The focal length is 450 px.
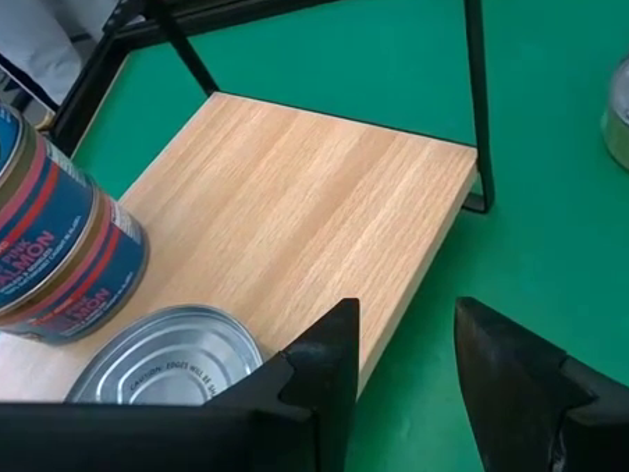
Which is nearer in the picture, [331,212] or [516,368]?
[516,368]

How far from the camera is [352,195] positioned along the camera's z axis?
0.225 meters

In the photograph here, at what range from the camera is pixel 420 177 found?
0.215m

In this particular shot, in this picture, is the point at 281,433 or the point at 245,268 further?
the point at 245,268

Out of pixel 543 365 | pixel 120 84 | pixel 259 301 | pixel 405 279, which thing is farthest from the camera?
pixel 120 84

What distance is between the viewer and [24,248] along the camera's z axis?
0.195 m

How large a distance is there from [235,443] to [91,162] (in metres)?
0.426

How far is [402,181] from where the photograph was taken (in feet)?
0.713

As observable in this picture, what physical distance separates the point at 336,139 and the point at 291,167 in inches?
1.14

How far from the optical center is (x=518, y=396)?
0.069 metres

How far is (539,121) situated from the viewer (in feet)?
0.848

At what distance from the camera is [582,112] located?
250 mm

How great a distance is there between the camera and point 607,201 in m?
0.216

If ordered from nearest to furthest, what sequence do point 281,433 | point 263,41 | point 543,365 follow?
point 281,433
point 543,365
point 263,41

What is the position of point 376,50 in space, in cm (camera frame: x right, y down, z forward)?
(5.0, -14.7, 35.3)

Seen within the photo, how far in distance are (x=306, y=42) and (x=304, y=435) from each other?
0.393 metres

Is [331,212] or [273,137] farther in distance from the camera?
[273,137]

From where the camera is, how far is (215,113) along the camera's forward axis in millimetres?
307

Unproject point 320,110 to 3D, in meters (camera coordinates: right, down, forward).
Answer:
(0.006, -0.093, 0.338)

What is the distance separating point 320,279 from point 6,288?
0.422 feet

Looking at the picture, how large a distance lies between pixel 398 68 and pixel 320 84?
0.206 ft

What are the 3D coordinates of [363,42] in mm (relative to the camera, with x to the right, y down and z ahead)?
(41, -158, 364)
